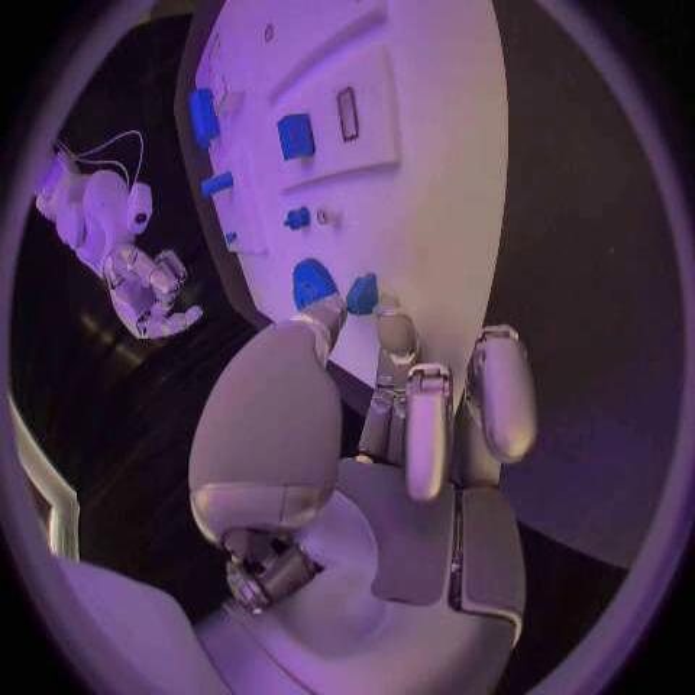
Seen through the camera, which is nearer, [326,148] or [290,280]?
[326,148]

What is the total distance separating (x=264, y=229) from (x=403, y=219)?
179 mm

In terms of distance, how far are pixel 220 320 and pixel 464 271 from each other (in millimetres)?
1420

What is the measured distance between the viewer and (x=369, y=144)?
0.08 metres

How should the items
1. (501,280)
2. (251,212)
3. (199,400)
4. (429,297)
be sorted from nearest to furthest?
(501,280) → (429,297) → (251,212) → (199,400)

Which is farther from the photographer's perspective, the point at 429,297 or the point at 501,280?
the point at 429,297

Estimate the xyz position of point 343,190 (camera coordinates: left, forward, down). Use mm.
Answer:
(4, 117, -84)

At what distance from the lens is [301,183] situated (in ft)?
0.42

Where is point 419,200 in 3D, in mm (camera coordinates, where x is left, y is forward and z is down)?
(-36, 89, -62)

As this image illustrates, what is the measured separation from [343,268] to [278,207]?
0.09m

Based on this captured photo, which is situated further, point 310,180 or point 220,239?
point 220,239

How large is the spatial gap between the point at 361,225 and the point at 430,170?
5.6 cm

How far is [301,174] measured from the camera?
0.12m

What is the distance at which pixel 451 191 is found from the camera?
0.250ft

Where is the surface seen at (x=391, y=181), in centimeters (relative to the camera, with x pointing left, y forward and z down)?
(-2.3, 9.3, -7.3)

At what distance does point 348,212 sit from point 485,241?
0.09 metres

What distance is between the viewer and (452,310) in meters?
0.11

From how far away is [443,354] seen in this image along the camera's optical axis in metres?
0.13

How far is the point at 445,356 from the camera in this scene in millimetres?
129

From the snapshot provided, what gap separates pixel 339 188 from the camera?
11.8 centimetres

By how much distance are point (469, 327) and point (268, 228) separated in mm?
217

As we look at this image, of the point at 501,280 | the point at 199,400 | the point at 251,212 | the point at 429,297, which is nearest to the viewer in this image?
the point at 501,280

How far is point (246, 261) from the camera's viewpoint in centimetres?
30.5
